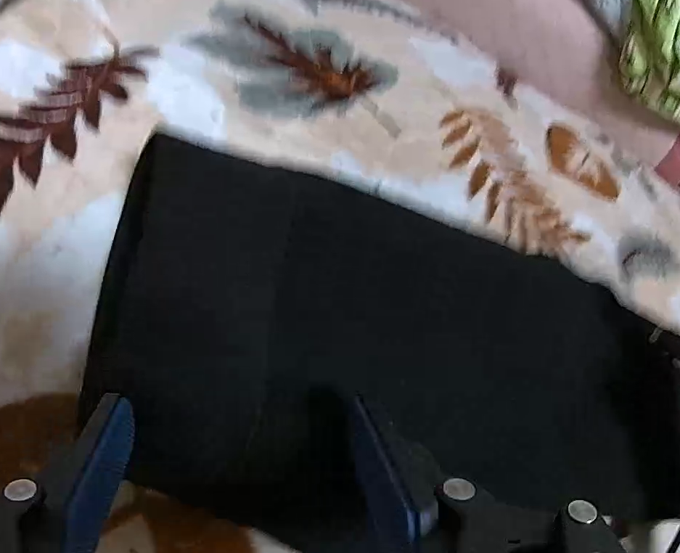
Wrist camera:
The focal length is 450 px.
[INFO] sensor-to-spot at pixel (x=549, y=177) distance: 36.3cm.
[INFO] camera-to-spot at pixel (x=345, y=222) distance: 18.3cm.
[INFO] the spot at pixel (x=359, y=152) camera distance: 25.1cm.
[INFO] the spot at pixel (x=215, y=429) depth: 12.4cm.
